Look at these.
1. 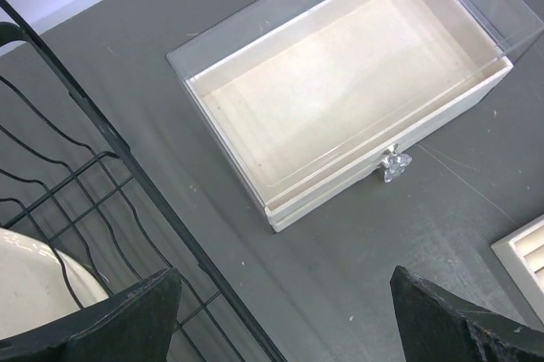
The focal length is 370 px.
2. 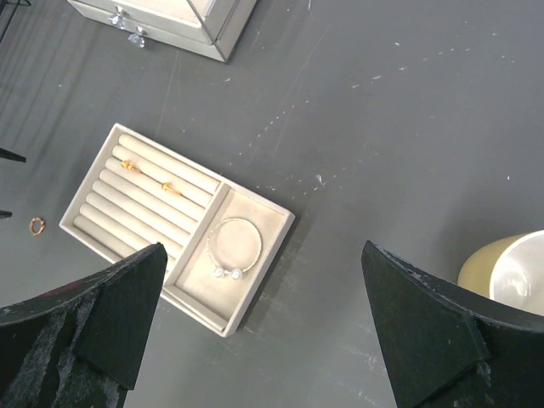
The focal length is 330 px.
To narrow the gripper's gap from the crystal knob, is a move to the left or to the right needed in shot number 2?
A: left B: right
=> A: left
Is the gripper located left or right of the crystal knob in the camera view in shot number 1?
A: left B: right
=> A: left
